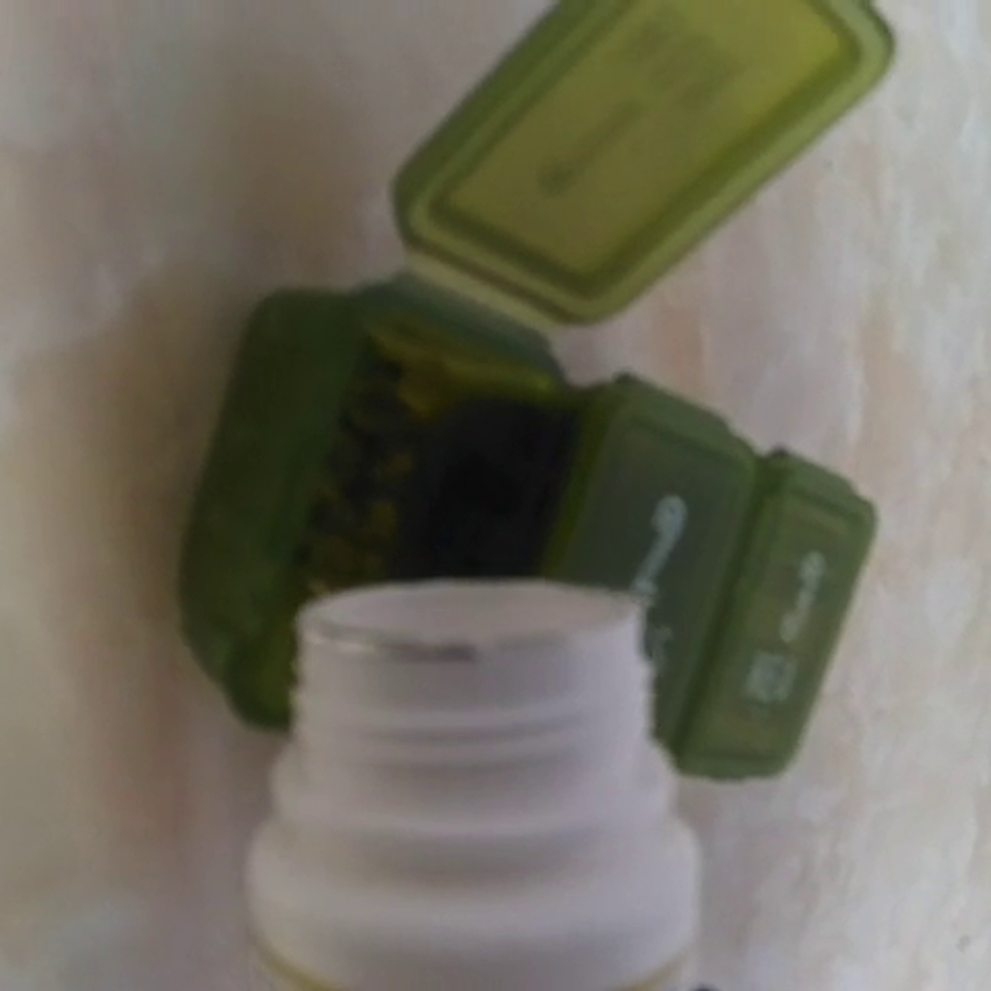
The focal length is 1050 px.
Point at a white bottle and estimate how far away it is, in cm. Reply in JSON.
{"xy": [473, 835], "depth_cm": 6.1}
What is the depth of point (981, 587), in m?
0.223
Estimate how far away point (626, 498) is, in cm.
10.6
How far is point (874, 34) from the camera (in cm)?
8.1
